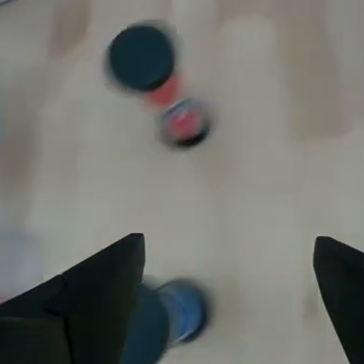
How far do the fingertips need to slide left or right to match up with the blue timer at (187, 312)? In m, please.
0.016 meters to the left
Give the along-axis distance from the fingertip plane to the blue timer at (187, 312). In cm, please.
9.1 centimeters
